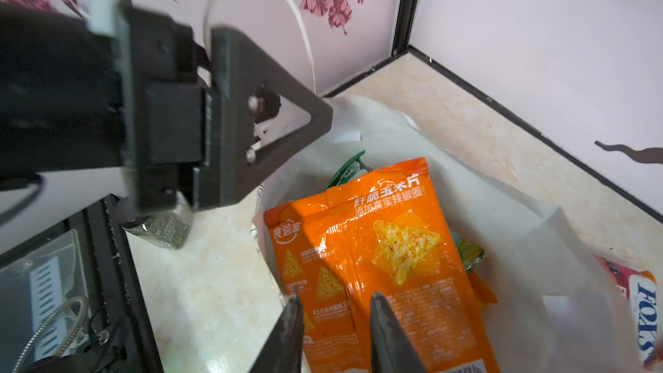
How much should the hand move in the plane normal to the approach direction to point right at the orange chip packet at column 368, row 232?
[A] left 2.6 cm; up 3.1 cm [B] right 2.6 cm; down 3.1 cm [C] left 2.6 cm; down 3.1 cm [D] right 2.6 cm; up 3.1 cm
B
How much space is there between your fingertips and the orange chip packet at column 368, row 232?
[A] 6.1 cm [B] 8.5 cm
B
